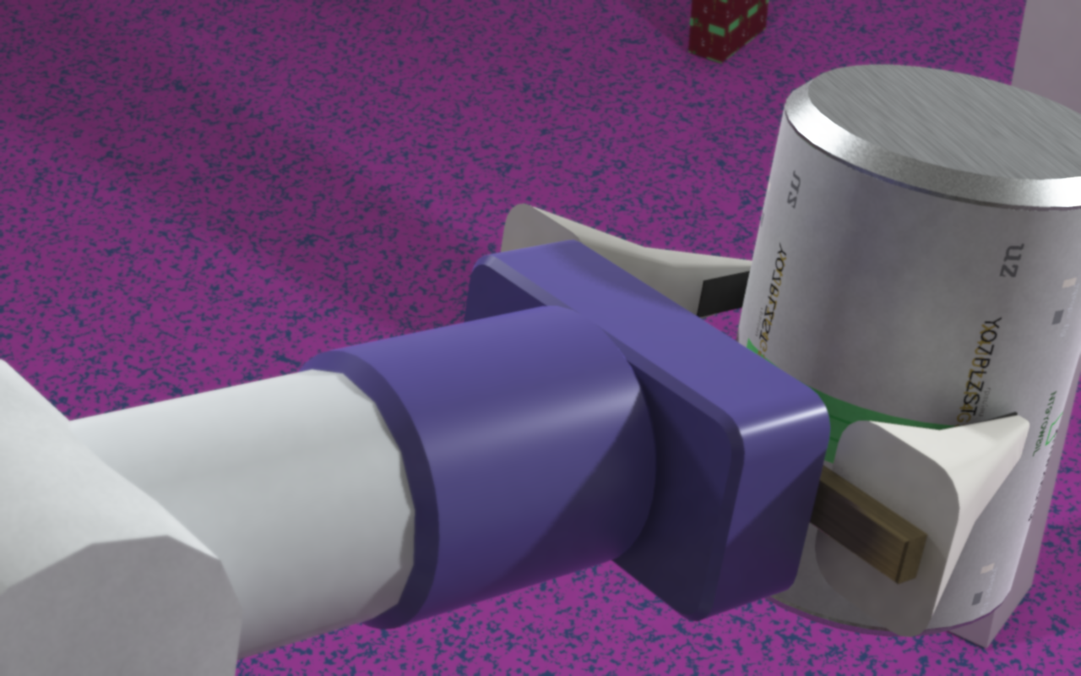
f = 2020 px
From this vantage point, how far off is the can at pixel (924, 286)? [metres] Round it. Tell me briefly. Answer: Roughly 0.41 meters.
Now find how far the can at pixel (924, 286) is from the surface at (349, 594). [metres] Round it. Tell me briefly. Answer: Straight line: 0.14 meters.
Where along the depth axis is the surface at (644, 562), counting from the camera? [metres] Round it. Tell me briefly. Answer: 0.39 meters, roughly.
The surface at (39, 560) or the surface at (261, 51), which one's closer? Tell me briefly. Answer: The surface at (39, 560), it seems.
